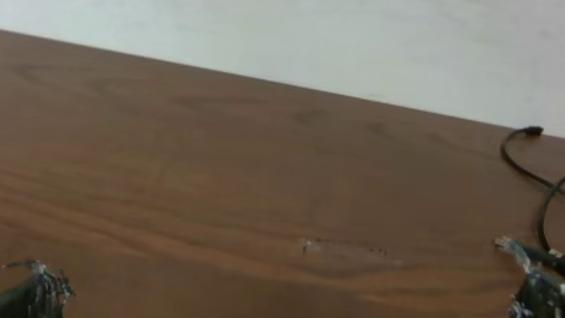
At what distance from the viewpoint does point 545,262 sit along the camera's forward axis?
395mm

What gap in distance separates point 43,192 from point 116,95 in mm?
183

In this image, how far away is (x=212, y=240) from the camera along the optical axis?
0.346 m

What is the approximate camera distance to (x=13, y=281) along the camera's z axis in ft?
0.933

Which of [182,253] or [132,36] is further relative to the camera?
[132,36]

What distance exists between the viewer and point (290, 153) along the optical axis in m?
0.474

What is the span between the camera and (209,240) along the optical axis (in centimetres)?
34.6

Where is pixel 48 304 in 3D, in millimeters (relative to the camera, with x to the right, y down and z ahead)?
(-47, 29, 92)

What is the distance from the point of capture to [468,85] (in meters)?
0.603

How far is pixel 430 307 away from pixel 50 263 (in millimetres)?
263

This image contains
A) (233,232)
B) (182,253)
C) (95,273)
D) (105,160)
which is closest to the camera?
(95,273)

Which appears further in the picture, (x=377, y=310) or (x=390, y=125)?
(x=390, y=125)

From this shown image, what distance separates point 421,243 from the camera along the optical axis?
387 mm

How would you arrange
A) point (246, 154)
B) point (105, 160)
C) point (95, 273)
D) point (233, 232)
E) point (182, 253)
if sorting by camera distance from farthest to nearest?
point (246, 154) → point (105, 160) → point (233, 232) → point (182, 253) → point (95, 273)

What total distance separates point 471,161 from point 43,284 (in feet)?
1.682

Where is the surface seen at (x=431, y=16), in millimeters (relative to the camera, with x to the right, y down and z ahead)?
(183, -175, 559)

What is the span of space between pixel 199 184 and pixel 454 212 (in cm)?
23.8

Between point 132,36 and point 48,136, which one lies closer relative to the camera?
point 48,136

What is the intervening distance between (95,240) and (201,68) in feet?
1.119

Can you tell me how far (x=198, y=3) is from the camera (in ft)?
1.879

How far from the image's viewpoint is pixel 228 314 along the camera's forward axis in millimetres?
294

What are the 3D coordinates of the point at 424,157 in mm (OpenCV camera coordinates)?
(159, -2, 516)

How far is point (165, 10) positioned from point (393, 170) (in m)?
0.347
